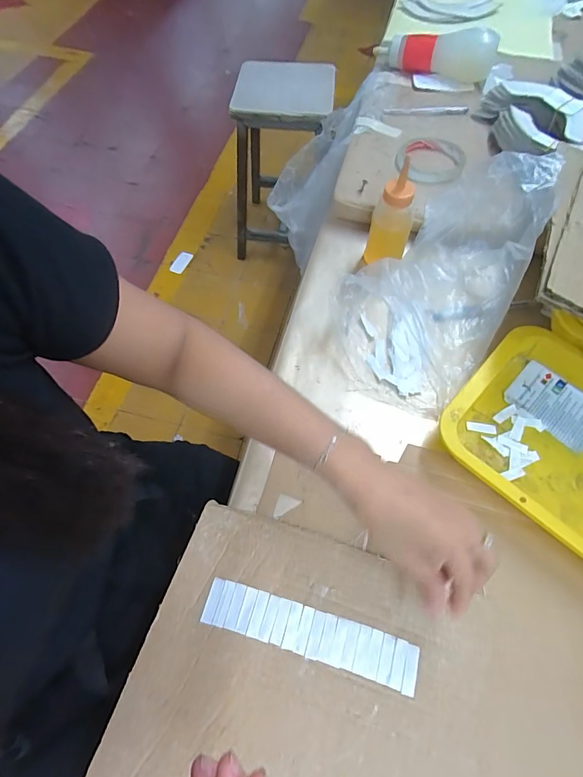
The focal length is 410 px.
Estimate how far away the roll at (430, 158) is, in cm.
60.3
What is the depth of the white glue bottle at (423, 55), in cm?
71.6
